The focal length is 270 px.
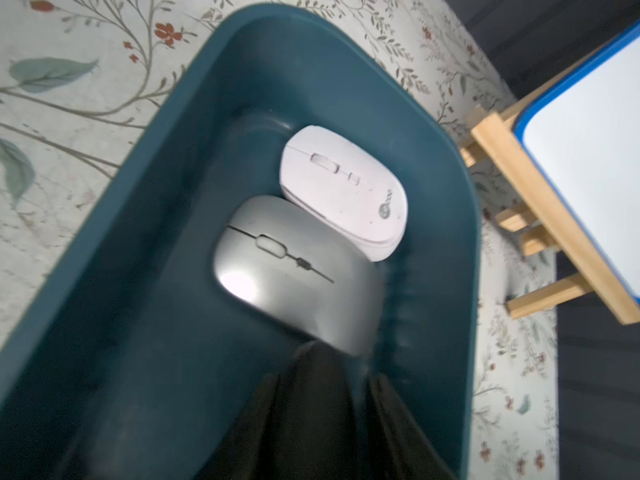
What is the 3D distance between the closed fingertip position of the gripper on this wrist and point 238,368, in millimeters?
63

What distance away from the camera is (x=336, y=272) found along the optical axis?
5.89 inches

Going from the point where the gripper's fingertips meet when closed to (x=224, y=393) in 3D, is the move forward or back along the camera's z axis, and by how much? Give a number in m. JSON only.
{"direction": "forward", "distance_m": 0.038}

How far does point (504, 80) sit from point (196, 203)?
1.519 feet

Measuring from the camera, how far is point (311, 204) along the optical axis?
5.75 inches

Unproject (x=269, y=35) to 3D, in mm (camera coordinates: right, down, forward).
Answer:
(-22, -82, 115)

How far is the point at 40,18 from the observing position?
126 mm

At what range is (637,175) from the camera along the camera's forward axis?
5.94 inches

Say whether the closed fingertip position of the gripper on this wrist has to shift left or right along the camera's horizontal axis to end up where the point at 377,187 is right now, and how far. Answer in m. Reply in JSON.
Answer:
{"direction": "right", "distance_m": 0.033}

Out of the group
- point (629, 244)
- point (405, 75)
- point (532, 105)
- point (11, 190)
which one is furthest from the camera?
point (405, 75)

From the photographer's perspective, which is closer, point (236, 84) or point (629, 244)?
point (236, 84)

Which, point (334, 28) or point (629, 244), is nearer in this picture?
point (334, 28)

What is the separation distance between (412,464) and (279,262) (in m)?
0.091

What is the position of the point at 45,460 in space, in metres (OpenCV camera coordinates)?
(-0.093, 0.070, 0.095)

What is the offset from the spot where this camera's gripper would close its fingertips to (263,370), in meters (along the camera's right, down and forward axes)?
(-0.033, 0.016, 0.049)

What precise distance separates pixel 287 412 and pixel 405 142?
14.2cm

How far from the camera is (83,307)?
3.14 inches

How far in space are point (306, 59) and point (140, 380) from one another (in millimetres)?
157

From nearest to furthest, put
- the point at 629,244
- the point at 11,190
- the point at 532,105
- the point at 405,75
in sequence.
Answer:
the point at 11,190 < the point at 532,105 < the point at 629,244 < the point at 405,75

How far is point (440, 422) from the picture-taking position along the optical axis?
0.430ft

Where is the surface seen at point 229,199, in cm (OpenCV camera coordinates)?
(-5.1, -2.1, 15.1)

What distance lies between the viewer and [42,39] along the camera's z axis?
12.5cm

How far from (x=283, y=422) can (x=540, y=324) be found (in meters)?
0.366

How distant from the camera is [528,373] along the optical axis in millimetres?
282

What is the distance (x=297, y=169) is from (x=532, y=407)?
0.332 metres

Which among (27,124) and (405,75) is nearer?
(27,124)

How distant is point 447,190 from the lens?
0.164 metres
